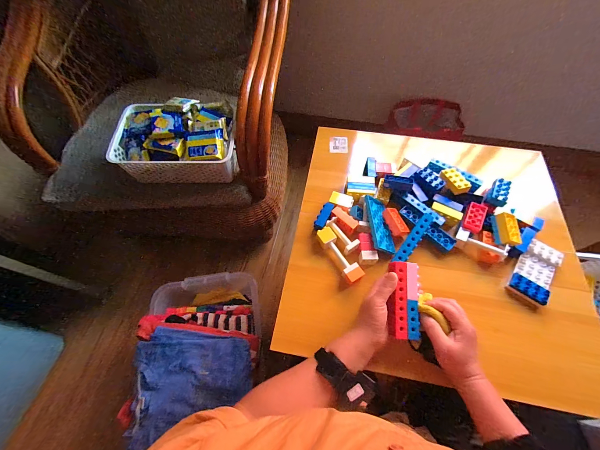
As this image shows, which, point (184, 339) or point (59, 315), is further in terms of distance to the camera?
point (59, 315)

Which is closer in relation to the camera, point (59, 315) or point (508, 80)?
point (59, 315)

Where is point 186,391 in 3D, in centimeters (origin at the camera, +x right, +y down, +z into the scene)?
(-25.9, 37.9, 57.5)

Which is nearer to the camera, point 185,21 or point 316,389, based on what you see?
point 316,389

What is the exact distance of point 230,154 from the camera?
647 mm

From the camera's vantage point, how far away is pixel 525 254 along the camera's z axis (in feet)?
1.723

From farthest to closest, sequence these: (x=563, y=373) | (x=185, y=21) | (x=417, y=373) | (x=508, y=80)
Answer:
(x=508, y=80), (x=185, y=21), (x=563, y=373), (x=417, y=373)

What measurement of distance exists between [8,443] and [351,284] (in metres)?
1.149

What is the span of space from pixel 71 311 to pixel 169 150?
714 millimetres

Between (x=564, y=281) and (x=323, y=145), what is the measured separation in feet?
2.022

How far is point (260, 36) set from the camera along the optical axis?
2.242 ft

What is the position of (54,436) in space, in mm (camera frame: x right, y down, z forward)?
(-789, 681, 811)

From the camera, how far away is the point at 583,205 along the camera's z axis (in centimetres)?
89.3

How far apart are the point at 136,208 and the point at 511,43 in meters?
1.673

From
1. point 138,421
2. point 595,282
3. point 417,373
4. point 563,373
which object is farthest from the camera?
point 595,282

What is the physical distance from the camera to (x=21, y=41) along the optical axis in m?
0.673

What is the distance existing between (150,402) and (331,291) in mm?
480

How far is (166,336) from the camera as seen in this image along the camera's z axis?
1.955ft

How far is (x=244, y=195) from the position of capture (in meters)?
0.791

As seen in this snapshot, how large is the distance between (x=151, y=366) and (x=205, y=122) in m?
0.605

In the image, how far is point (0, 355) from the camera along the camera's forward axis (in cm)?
68.6

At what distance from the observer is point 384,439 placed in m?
0.243

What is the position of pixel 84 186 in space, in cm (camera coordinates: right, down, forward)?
(-72.7, -13.1, 85.0)
